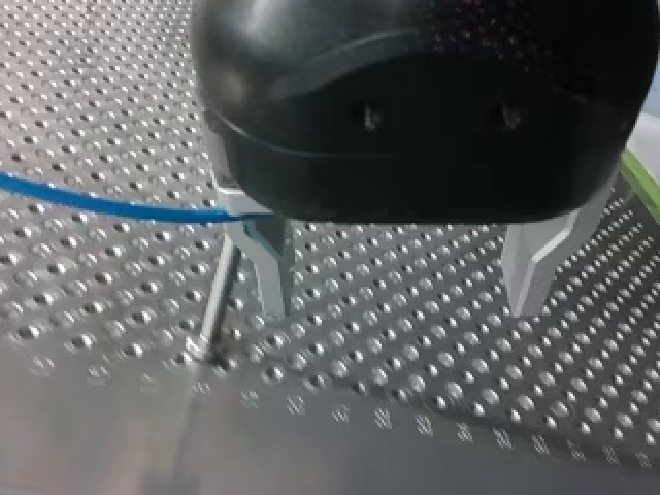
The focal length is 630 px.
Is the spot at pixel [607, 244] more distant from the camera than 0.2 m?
Yes.

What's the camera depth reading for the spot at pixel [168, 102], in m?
~0.438 m.

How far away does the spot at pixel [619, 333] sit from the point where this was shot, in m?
~0.389 m.

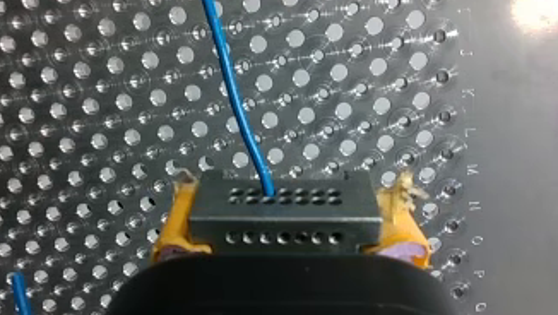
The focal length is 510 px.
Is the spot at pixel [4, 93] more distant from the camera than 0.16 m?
Yes.

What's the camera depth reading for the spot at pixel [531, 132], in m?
~0.260 m.

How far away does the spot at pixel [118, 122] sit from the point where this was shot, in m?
~0.291 m.

